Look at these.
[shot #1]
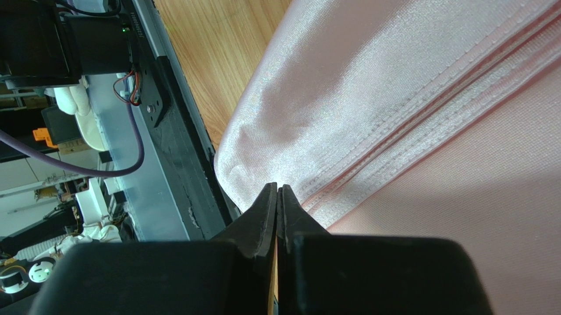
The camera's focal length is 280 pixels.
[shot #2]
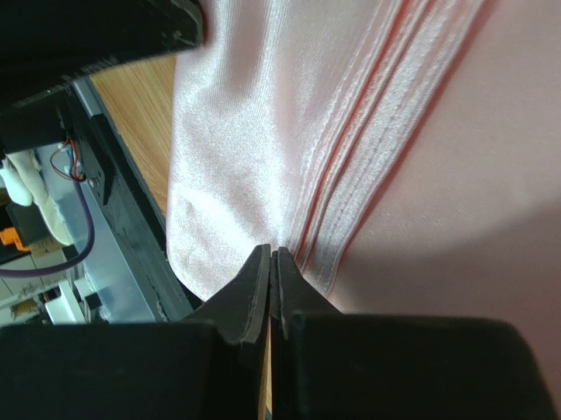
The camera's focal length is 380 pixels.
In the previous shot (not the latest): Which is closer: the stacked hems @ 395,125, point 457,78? point 457,78
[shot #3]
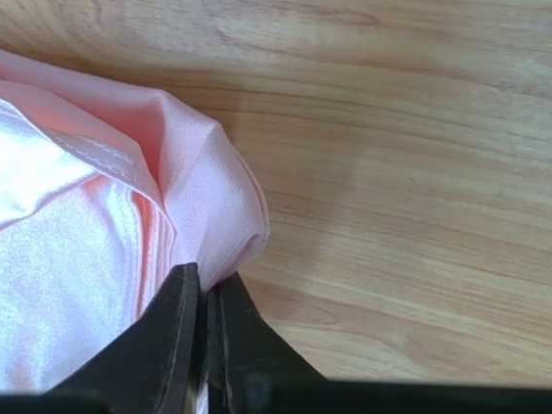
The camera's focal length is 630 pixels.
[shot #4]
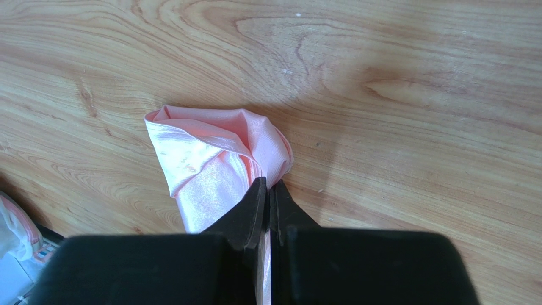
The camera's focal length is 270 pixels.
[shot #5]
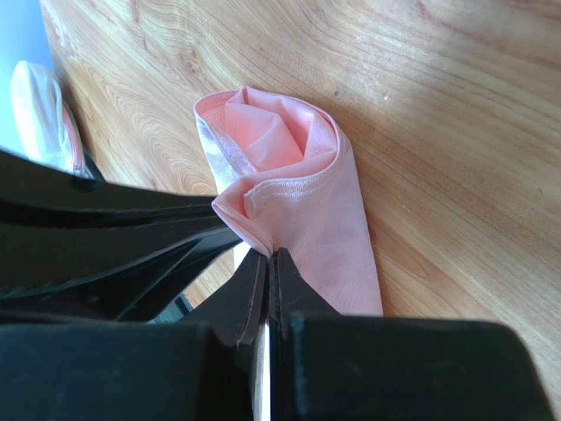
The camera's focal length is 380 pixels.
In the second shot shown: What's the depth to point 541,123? ~73 millimetres
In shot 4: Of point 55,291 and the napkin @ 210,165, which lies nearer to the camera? point 55,291
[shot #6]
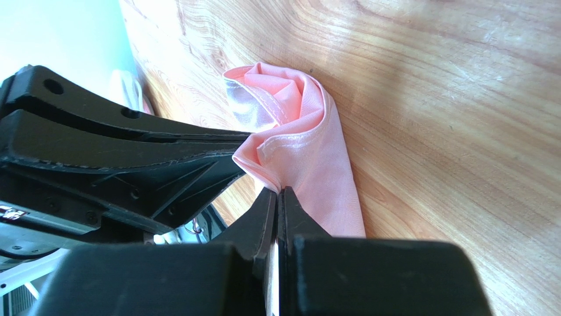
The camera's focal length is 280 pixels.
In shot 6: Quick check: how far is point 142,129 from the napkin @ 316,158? ~90 millimetres
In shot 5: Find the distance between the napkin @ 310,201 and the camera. ~143 millimetres
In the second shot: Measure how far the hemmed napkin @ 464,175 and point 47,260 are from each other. ~4200 millimetres
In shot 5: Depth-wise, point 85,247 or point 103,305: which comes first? point 85,247
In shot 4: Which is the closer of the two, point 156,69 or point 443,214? point 443,214
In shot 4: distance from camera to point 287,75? ~164 millimetres
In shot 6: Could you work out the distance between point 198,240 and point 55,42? ~486 millimetres
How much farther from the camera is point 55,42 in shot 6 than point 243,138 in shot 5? 371 millimetres
